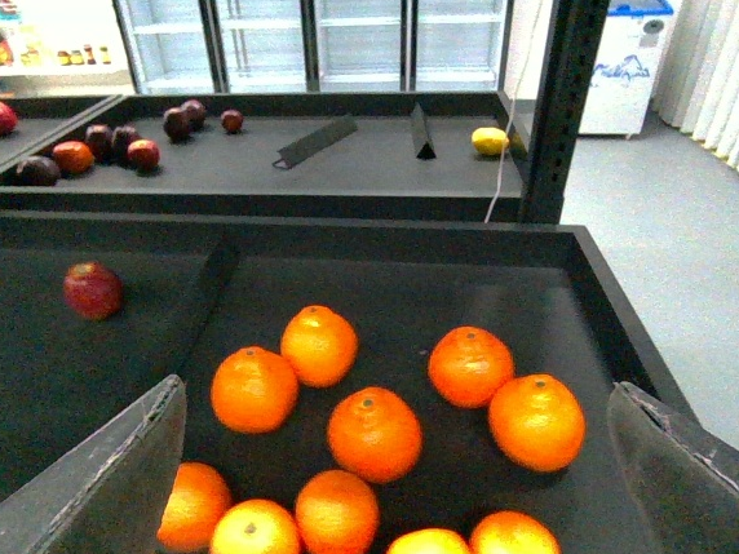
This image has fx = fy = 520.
Check which of point (216,545) and point (538,220) is farther from the camera.
Point (538,220)
Check which of point (49,504) and point (489,309) is farther from the camera.
Point (489,309)
Are the camera and point (512,317) separated by more than 44 centimeters?
Yes
